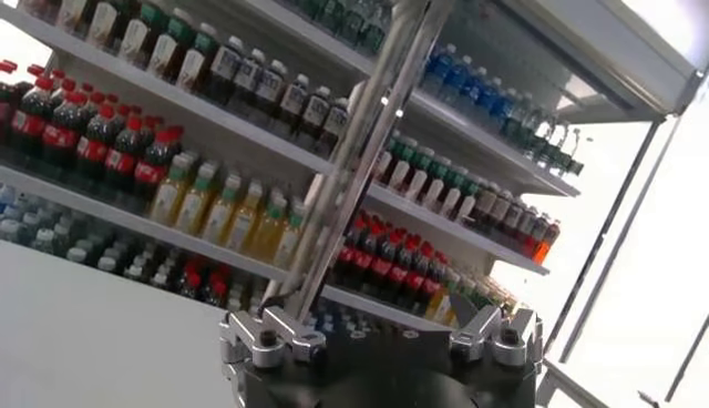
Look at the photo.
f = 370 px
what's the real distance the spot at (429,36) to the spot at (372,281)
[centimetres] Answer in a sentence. The straight-line distance between the spot at (429,36) and the spot at (372,281) is 77.5 cm.
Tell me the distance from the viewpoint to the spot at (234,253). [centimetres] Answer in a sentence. In camera coordinates, the spot at (234,253) has a depth of 106.0 cm.
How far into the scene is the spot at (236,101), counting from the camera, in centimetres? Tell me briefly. The depth at the spot at (236,101) is 106.0 cm.
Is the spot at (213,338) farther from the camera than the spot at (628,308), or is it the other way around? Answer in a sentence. Comparing how far the spot at (213,338) and the spot at (628,308) are from the camera, the farther is the spot at (628,308).
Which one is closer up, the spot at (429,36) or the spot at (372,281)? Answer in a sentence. The nearer to the camera, of the spot at (429,36) and the spot at (372,281), is the spot at (429,36).
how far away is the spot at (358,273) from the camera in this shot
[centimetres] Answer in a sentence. The spot at (358,273) appears at a camera distance of 121.6 cm.
